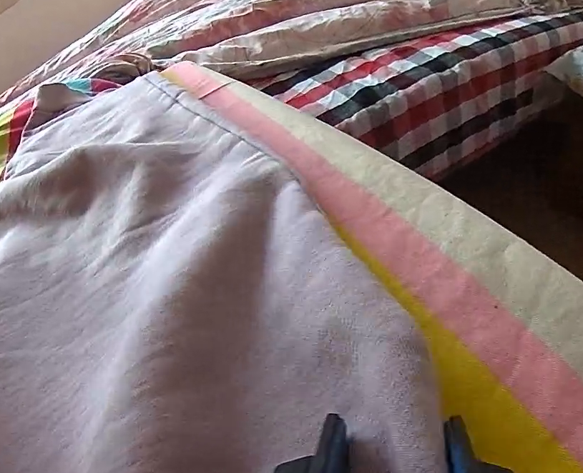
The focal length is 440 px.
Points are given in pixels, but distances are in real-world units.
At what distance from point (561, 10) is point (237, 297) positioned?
1054 mm

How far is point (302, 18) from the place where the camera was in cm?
84.8

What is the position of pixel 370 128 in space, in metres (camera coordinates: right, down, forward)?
(0.123, -0.180, 0.702)

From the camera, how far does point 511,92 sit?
77.7 cm

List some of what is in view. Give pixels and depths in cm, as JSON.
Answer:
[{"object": "bed", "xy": [458, 56], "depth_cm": 72.0}, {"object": "striped blanket", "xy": [565, 349], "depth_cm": 12.7}, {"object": "pants", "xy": [157, 314], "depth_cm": 15.9}]

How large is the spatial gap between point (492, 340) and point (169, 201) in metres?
0.178

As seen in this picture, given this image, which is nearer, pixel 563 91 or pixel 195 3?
pixel 563 91

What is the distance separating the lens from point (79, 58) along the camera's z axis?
4.415 feet

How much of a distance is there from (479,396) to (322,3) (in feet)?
3.036

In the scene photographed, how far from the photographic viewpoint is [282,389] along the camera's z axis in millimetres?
133

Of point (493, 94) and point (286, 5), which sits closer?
point (493, 94)

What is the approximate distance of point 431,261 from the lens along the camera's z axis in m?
0.170

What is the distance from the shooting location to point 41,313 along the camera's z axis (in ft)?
0.678

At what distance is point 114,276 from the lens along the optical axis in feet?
0.684

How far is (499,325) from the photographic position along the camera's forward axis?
0.141 m

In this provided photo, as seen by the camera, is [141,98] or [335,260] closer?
[335,260]

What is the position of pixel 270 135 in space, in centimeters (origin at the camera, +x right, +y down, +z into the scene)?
(-1.4, -6.3, 27.0)

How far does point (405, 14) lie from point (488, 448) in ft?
2.918
